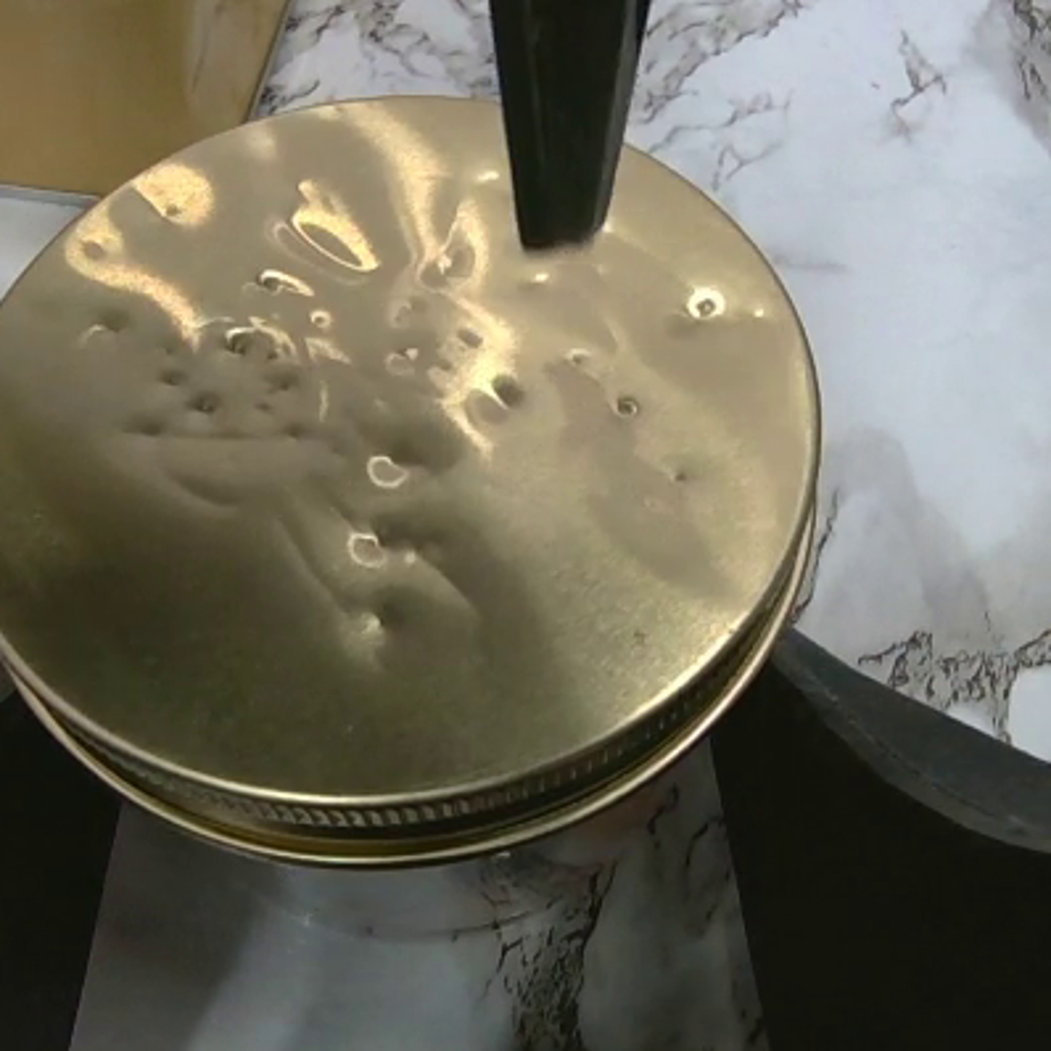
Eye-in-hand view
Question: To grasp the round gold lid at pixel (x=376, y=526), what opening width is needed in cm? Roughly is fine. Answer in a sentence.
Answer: Side to side, the width of the round gold lid at pixel (x=376, y=526) is about 8cm.

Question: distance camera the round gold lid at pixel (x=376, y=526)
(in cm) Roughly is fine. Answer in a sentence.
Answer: The z-distance from the camera to the round gold lid at pixel (x=376, y=526) is 9cm.

